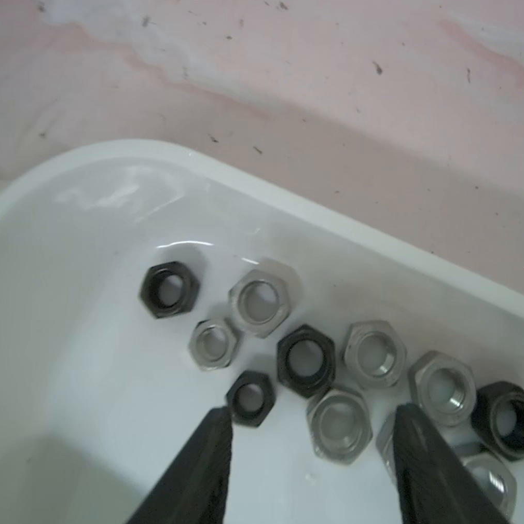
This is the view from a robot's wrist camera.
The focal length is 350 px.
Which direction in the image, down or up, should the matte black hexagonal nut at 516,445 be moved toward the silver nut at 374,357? up
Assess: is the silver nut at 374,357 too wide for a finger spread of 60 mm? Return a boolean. false
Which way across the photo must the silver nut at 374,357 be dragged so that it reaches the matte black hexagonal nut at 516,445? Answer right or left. right
